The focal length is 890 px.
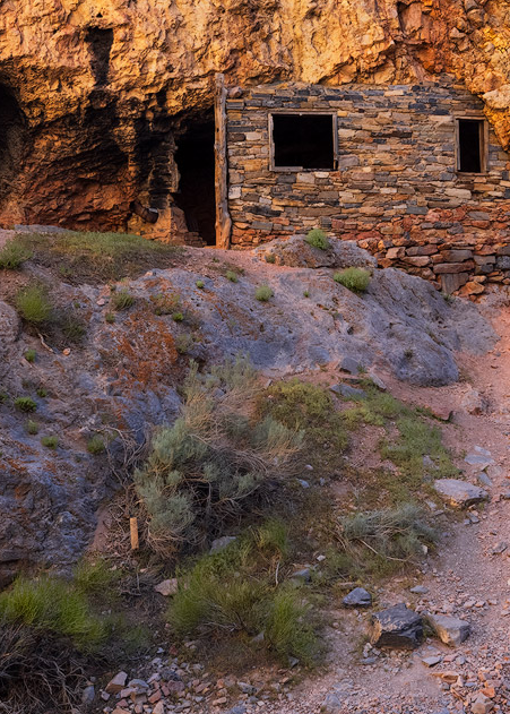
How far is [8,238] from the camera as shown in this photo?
9.07 m

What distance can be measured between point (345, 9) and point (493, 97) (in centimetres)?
253

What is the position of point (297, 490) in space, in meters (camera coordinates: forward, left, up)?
(7.02, -0.35, -1.05)

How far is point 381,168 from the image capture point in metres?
12.8

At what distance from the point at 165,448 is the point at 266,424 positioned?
3.19ft

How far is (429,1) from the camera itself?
13.0 metres

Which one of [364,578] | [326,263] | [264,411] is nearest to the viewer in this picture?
[364,578]

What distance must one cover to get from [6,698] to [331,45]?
1044 cm

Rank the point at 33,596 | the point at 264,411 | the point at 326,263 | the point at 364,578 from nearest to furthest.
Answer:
the point at 33,596 < the point at 364,578 < the point at 264,411 < the point at 326,263

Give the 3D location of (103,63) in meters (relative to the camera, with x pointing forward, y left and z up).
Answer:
(12.76, 2.16, 4.21)

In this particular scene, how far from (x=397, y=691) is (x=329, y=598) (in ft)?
3.18

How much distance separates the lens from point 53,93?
42.4ft

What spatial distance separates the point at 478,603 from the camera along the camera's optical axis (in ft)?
19.3

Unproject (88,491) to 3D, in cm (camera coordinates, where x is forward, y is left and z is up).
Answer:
(653, 120, -97)

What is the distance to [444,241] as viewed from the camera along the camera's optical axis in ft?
42.0

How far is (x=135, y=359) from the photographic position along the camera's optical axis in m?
7.87

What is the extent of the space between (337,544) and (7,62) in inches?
370

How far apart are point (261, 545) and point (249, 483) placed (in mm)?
482

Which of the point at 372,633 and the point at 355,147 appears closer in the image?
the point at 372,633

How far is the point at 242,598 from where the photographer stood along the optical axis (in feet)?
18.2

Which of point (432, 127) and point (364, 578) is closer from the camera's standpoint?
point (364, 578)

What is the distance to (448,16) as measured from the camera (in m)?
13.1

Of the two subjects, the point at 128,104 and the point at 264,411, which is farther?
the point at 128,104
